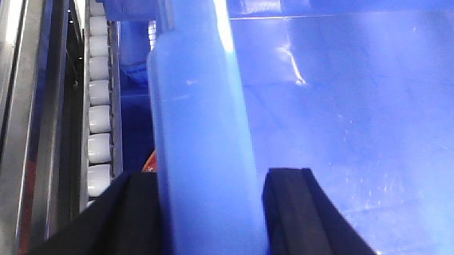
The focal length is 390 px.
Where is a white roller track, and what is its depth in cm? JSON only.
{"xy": [100, 121], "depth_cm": 44.0}
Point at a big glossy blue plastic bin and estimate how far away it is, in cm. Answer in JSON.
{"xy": [361, 146], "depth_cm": 29.1}
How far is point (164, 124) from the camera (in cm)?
9.3
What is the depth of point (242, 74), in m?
0.30
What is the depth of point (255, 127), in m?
0.28
